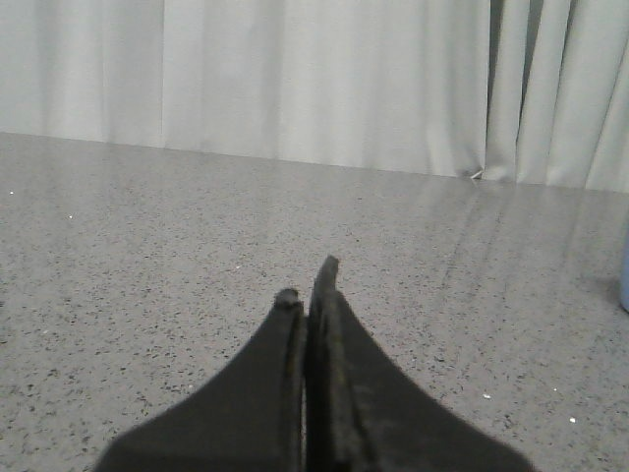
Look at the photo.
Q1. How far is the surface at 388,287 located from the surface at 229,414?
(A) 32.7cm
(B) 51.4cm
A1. (A) 32.7cm

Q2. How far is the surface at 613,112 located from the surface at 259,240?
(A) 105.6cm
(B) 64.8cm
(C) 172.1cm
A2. (B) 64.8cm

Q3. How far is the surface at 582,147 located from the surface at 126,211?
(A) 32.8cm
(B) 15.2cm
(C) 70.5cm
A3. (C) 70.5cm

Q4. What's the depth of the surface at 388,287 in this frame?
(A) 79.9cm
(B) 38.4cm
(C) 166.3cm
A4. (B) 38.4cm

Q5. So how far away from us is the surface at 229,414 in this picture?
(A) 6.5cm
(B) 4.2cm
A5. (A) 6.5cm

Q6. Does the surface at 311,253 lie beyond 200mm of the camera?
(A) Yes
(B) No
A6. (A) Yes

